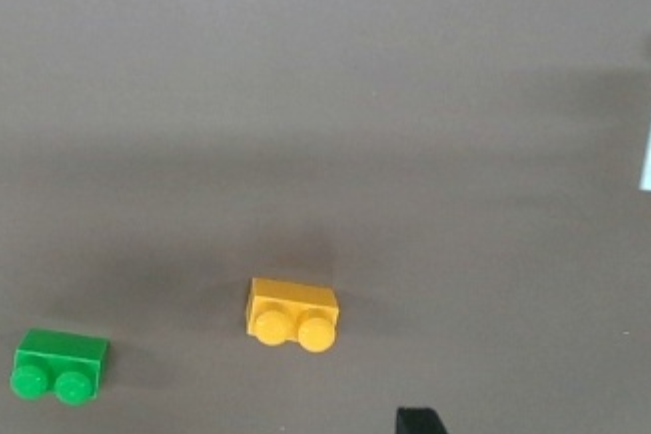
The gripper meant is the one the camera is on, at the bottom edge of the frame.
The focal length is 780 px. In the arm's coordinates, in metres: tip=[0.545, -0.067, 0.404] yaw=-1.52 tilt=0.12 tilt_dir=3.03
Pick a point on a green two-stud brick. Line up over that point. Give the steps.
Green two-stud brick: pixel (63, 363)
Spot straight below the gripper: (215, 98)
Error right in the image ≈ -0.113 m
Error up in the image ≈ -0.186 m
Image right, in the arm's axes = (cos(yaw), sin(yaw)) = (cos(-1.52), sin(-1.52)) = (0.051, -0.999)
Image up, in the arm's axes = (-sin(yaw), cos(yaw)) = (0.999, 0.051)
Move = error right × image right + error up × image up = -0.113 × (0.051, -0.999) + (-0.186) × (0.999, 0.051) = (-0.192, 0.103) m
New position = tip + move = (0.545, -0.067) + (-0.192, 0.103) = (0.353, 0.036) m
Distance to move = √((-0.192)² + 0.103²) = 0.218 m
Lined up already (within 0.02 m)? 0.218 ≥ 0.02, so no
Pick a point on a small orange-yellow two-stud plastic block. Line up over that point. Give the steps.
Small orange-yellow two-stud plastic block: pixel (285, 311)
Spot straight below the gripper: (215, 98)
Error right in the image ≈ 0.049 m
Error up in the image ≈ -0.149 m
Image right, in the arm's axes = (cos(yaw), sin(yaw)) = (cos(-1.52), sin(-1.52)) = (0.051, -0.999)
Image up, in the arm's axes = (-sin(yaw), cos(yaw)) = (0.999, 0.051)
Move = error right × image right + error up × image up = 0.049 × (0.051, -0.999) + (-0.149) × (0.999, 0.051) = (-0.146, -0.057) m
New position = tip + move = (0.545, -0.067) + (-0.146, -0.057) = (0.399, -0.124) m
Distance to move = √((-0.146)² + (-0.057)²) = 0.157 m
Lined up already (within 0.02 m)? 0.157 ≥ 0.02, so no
